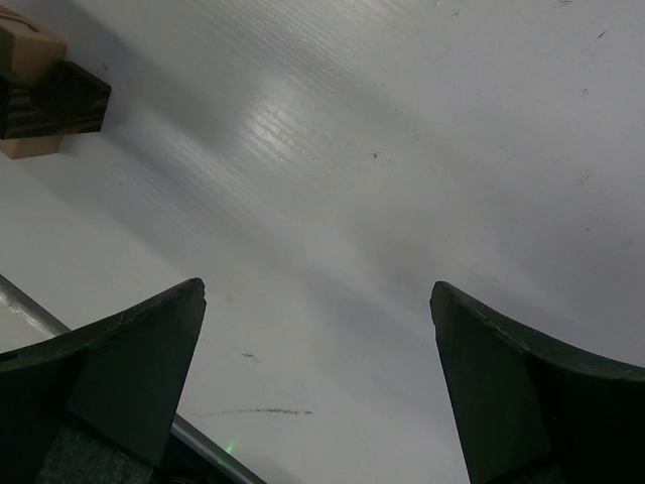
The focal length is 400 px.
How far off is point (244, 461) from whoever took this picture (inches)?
Looks like 11.8 in.
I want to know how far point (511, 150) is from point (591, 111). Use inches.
They're about 1.4 in apart.
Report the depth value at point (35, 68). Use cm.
Estimated at 21.6 cm.
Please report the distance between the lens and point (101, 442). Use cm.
About 8.5 cm from the camera.
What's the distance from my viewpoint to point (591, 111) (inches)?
About 6.7 in from the camera.
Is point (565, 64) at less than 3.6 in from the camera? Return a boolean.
False
